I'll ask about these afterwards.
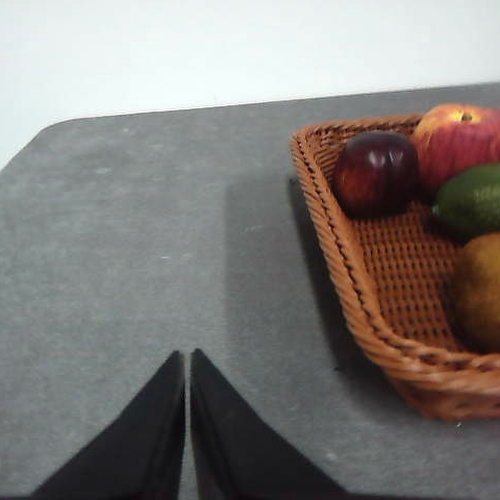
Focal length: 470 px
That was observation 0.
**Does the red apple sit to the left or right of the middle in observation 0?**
Right.

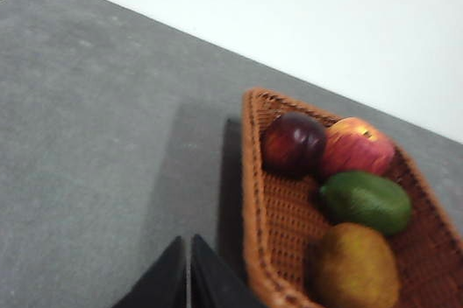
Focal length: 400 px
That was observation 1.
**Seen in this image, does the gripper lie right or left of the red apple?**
Left.

